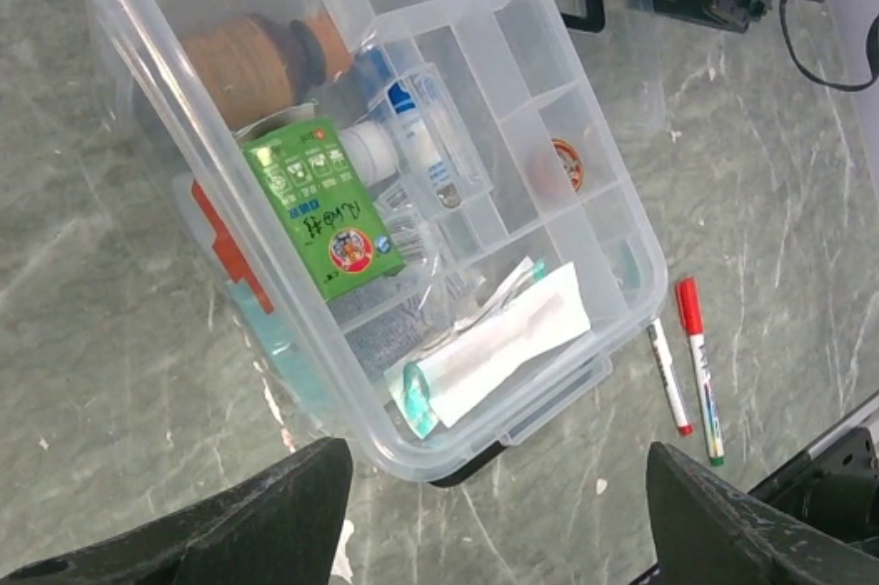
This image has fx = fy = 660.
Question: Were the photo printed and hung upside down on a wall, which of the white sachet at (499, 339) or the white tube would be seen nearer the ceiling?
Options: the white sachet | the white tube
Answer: the white sachet

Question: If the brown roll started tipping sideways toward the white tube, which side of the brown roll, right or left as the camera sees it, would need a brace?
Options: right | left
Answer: right

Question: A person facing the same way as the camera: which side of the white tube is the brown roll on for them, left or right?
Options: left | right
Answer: left

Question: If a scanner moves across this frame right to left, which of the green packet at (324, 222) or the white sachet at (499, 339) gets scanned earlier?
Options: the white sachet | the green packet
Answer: the white sachet

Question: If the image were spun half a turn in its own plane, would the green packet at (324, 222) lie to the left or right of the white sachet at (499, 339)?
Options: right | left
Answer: right

